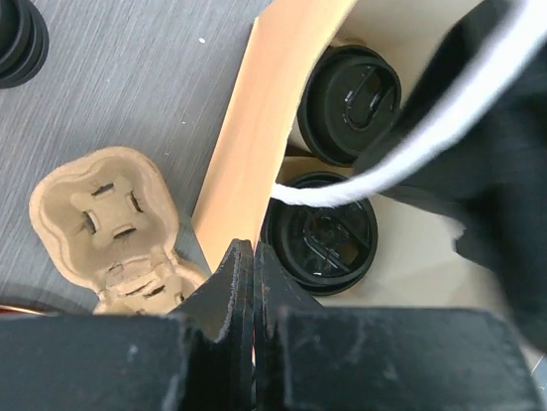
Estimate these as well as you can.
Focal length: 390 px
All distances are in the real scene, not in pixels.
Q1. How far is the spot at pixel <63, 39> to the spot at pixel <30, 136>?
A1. It comes to 94 millimeters.

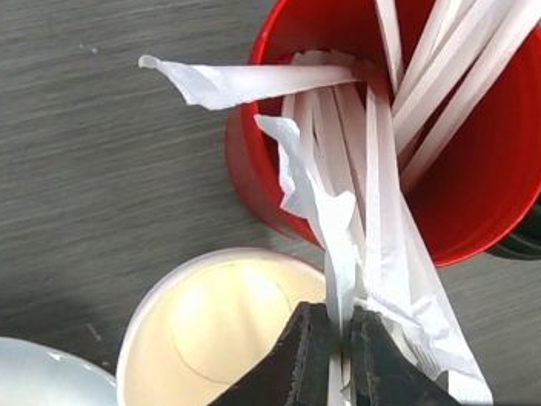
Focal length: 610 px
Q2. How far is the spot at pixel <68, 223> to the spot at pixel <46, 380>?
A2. It comes to 81 millimeters.

